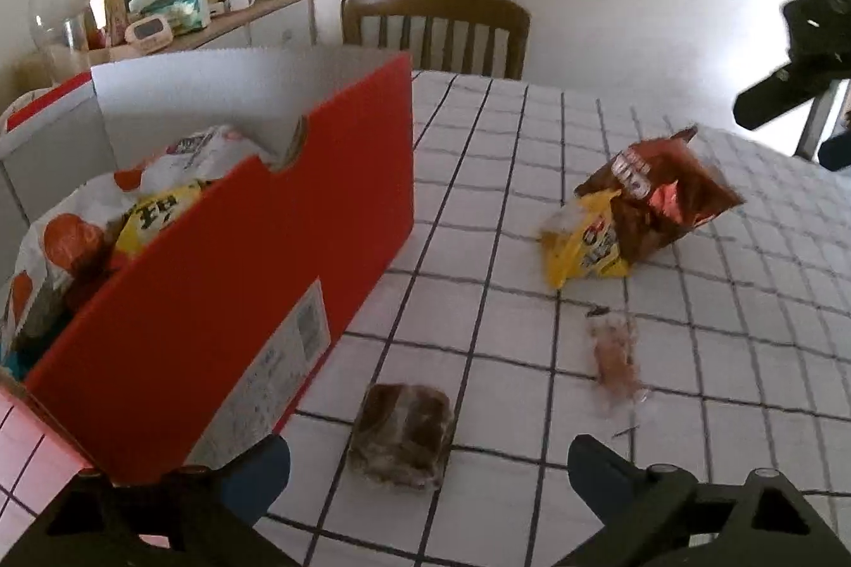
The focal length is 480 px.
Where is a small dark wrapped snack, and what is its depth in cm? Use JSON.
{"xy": [401, 436], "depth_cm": 15.5}
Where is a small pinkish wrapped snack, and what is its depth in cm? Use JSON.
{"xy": [615, 355], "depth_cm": 20.1}
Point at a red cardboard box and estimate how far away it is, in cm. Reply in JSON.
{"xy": [232, 299], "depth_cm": 13.1}
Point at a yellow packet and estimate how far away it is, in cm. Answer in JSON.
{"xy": [587, 248], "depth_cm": 22.7}
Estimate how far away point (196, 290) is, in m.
0.114
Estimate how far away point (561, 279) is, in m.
0.230
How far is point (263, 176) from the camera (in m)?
0.128
